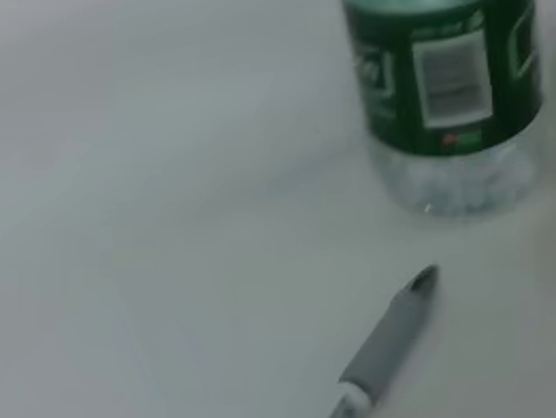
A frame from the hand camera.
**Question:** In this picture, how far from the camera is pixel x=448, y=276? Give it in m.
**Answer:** 0.409m

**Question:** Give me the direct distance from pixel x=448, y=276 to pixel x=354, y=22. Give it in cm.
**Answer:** 8.5cm

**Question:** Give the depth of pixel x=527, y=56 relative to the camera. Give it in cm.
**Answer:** 39.9cm

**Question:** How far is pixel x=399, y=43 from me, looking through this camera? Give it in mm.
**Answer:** 385mm

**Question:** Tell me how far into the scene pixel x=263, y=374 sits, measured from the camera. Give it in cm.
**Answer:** 39.2cm

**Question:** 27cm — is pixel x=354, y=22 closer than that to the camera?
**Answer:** no

